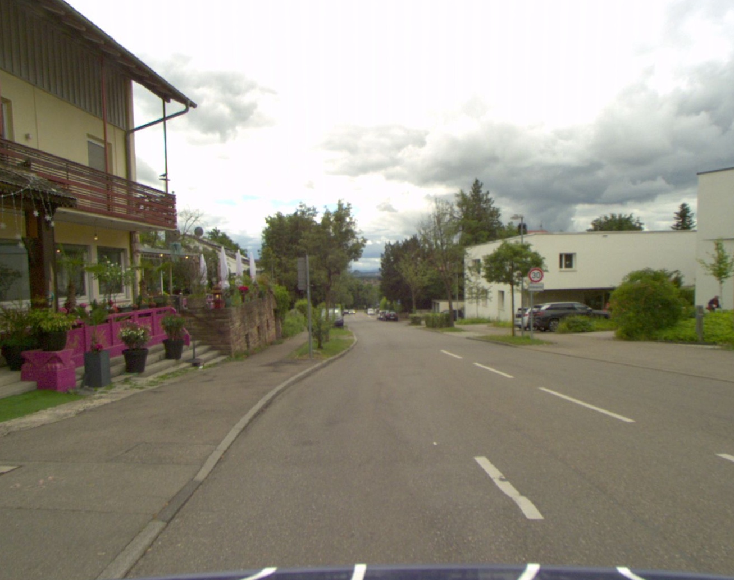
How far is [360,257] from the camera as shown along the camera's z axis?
23.9 m

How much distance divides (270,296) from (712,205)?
87.2 ft

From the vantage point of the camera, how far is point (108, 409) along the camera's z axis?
8.98 metres

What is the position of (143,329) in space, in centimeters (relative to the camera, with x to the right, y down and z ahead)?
(-598, 107, 1351)

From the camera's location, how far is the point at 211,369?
1420 cm

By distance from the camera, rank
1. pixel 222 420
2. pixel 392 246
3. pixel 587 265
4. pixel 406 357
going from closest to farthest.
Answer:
pixel 222 420, pixel 406 357, pixel 587 265, pixel 392 246

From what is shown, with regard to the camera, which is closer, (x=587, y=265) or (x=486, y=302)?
(x=587, y=265)

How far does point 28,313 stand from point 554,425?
9.70 meters

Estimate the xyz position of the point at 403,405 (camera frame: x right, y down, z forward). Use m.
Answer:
(0.69, 2.22, 9.73)

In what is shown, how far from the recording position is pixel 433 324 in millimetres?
40555

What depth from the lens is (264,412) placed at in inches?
335

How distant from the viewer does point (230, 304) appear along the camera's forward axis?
16.8 metres

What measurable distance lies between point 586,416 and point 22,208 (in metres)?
10.5

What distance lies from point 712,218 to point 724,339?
14279mm

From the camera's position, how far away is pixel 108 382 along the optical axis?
1048cm

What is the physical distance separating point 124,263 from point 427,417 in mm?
11660

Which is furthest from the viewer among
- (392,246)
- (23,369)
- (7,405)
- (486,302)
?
(392,246)

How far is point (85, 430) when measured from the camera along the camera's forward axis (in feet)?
23.5

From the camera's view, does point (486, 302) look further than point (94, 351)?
Yes

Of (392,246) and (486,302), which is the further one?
(392,246)

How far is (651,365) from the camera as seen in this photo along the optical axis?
50.3 ft

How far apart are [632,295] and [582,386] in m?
10.6

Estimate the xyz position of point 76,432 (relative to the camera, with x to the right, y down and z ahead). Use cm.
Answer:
(-413, 202, 712)
